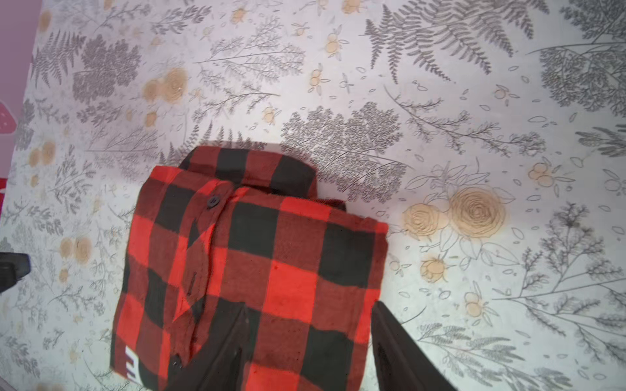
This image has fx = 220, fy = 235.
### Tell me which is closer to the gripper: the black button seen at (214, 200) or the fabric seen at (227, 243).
fabric

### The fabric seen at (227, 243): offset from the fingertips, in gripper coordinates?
0.069 m to the left / 0.034 m down / 0.087 m forward

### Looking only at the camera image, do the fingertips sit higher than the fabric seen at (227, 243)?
no

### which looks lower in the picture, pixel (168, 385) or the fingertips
pixel (168, 385)

